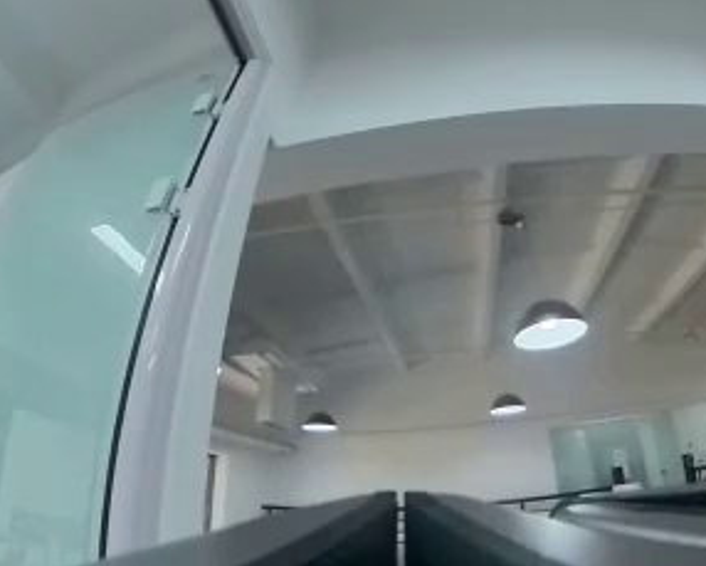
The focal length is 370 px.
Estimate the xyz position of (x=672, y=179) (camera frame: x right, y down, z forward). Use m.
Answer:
(2.981, -1.055, 2.726)

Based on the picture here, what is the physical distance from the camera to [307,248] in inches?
142.05

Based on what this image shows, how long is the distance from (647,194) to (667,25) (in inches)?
90.17

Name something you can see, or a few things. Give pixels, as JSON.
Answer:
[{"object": "glass partition", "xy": [16, 371]}]

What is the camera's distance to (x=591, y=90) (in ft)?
3.017

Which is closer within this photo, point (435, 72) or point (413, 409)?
point (435, 72)

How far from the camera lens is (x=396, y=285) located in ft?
13.925

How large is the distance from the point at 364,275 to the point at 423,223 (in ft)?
2.707

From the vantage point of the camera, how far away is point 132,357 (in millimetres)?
570

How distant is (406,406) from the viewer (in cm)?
557.9

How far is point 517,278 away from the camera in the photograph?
13.680ft

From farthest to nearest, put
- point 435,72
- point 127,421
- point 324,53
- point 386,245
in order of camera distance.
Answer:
point 386,245, point 324,53, point 435,72, point 127,421

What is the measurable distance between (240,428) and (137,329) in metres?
4.796

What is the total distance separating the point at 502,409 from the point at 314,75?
466.0 centimetres

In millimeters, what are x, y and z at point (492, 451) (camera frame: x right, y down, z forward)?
(2035, 2507, 4937)

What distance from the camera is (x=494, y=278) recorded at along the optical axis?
13.103ft

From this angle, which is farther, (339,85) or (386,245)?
(386,245)

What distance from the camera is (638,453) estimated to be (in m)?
4.255
